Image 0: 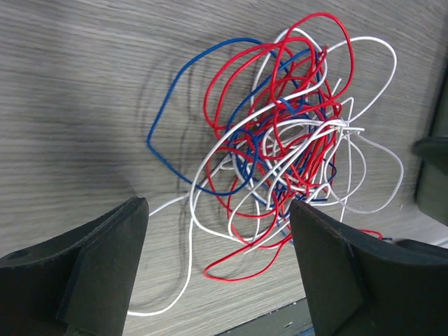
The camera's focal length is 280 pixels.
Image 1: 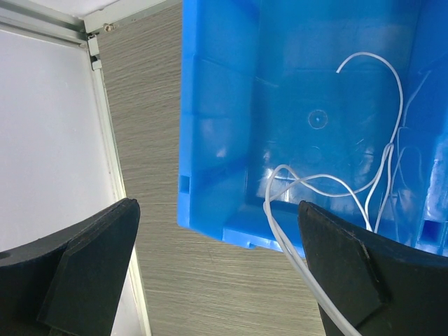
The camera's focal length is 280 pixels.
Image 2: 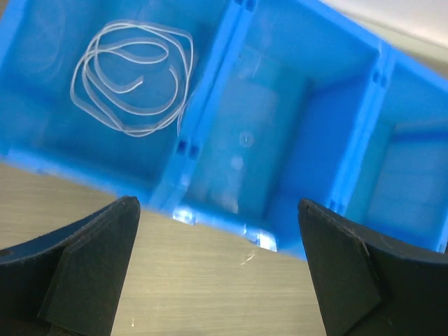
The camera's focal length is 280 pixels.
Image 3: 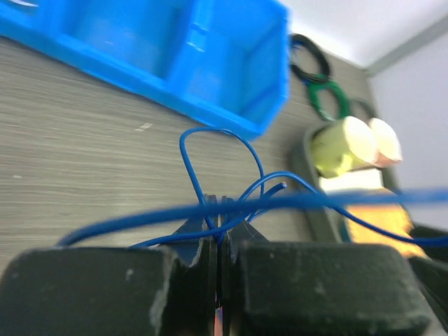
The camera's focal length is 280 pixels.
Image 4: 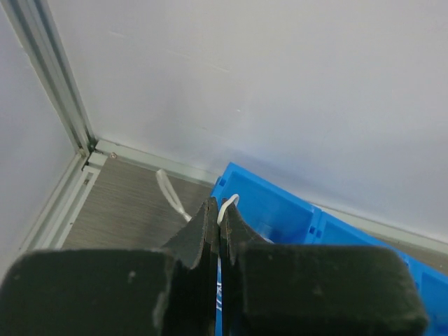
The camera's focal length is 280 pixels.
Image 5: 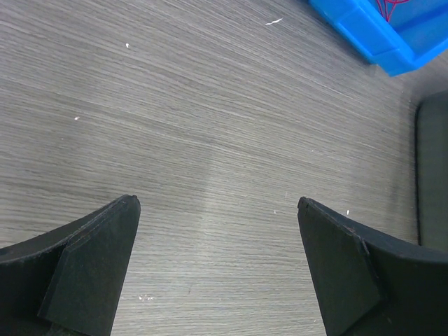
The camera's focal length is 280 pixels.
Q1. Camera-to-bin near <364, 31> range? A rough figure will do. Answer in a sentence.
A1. It's 297mm away.

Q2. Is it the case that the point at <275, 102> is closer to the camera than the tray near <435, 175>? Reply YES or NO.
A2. YES

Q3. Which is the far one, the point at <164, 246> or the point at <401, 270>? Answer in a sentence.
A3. It's the point at <164, 246>.

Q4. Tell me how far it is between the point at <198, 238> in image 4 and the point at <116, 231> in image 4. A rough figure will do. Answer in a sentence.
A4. It's about 386mm.

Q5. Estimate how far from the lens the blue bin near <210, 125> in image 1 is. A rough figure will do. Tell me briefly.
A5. 198mm from the camera.

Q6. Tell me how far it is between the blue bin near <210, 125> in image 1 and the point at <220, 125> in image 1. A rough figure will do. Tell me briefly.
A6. 16mm

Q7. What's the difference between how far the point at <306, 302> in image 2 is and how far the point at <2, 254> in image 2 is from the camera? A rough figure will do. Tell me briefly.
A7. Around 314mm, I think.

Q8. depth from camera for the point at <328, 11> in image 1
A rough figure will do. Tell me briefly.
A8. Roughly 225mm.

